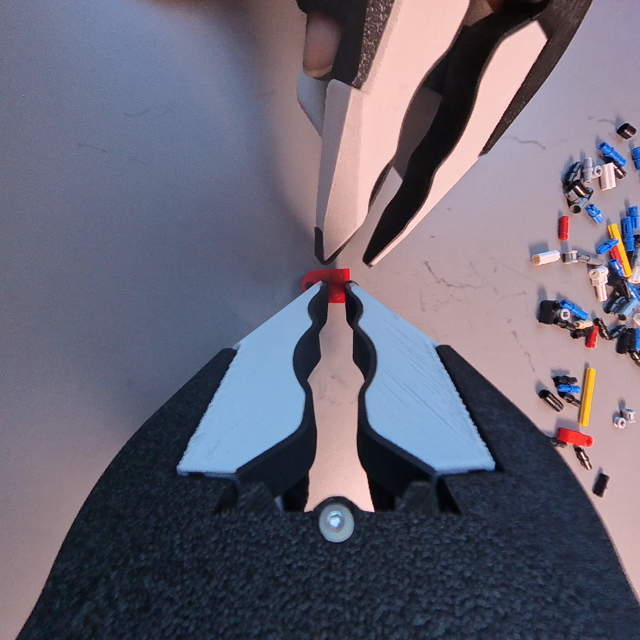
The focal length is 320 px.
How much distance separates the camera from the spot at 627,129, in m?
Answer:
0.203 meters
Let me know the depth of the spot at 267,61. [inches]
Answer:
6.1 inches
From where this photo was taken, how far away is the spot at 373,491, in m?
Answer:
0.176 meters
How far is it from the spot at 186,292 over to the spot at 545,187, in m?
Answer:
0.225 meters
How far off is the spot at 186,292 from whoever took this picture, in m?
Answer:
0.152 meters
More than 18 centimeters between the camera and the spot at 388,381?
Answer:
no
